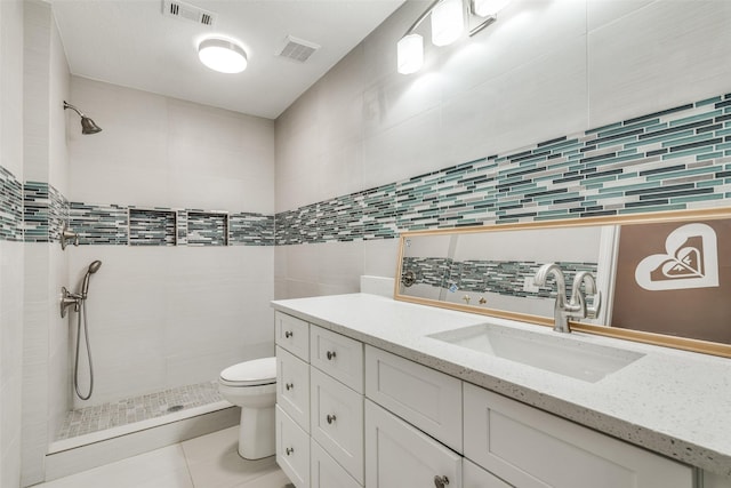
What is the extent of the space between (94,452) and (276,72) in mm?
2607

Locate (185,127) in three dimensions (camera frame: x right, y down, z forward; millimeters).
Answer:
(-1488, -964, 2818)

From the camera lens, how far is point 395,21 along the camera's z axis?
186 centimetres

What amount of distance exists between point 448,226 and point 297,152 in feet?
5.82

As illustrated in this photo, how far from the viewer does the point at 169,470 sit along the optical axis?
73.7 inches

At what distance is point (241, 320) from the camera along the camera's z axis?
3.07m

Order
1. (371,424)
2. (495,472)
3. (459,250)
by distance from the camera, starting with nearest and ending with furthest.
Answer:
(495,472) < (371,424) < (459,250)

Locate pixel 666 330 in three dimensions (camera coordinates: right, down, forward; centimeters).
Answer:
(79, 23, 89)

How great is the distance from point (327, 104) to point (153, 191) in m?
1.54

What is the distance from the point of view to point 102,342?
2.47m

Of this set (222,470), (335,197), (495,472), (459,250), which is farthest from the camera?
(335,197)

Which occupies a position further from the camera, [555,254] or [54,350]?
[54,350]

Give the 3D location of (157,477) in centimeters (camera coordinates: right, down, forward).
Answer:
(-111, 124, 182)

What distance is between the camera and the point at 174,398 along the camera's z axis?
2533 millimetres

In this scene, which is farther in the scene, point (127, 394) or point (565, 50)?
point (127, 394)

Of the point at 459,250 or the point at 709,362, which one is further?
the point at 459,250

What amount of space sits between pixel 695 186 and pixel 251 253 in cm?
298

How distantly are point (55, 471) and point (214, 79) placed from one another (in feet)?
8.41

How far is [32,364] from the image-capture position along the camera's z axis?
5.54ft

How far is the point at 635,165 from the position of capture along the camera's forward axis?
38.5 inches

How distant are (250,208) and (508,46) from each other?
2.49 meters

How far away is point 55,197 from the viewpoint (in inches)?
75.2

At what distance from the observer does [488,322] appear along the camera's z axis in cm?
120
